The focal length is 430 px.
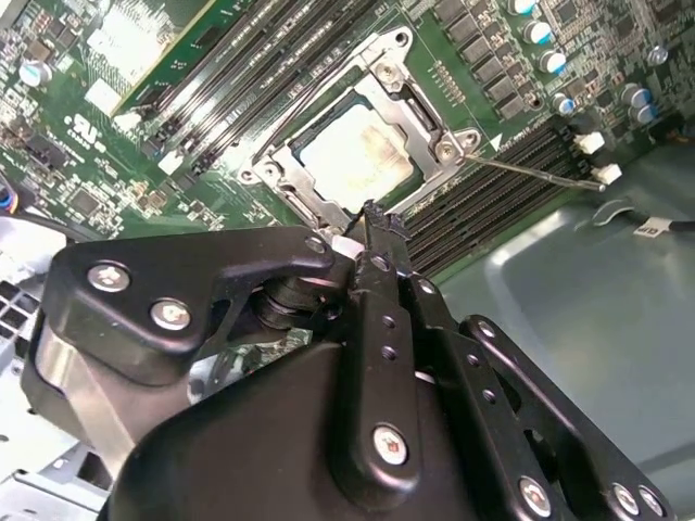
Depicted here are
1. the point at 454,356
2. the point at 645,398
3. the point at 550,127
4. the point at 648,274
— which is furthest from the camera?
the point at 550,127

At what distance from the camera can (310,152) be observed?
0.650 feet

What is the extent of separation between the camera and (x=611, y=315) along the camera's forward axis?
17.3cm

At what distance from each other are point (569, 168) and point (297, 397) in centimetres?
19.4

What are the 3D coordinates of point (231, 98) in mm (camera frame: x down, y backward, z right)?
(-71, -189, -50)

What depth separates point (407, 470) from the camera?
60 millimetres

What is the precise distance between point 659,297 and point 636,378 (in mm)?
35

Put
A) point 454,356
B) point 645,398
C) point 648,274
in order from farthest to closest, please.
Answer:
point 648,274 > point 645,398 > point 454,356

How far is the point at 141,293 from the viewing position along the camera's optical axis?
70 mm

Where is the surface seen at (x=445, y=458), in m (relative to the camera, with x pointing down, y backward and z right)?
(0.034, -0.073, 0.017)

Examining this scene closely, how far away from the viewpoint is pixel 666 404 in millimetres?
140

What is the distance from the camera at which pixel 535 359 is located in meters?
0.182

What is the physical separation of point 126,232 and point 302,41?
0.442ft

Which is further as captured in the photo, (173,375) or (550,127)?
(550,127)

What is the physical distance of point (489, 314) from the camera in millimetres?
212

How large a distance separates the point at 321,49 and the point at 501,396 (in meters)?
0.155

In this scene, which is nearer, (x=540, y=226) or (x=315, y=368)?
(x=315, y=368)

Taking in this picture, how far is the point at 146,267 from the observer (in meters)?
0.075

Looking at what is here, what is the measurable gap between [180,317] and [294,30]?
5.81 inches

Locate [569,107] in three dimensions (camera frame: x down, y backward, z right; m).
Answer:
(-0.067, -0.188, 0.099)

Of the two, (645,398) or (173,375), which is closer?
(173,375)

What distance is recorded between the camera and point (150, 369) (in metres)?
0.066

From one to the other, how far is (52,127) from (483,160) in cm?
20.3
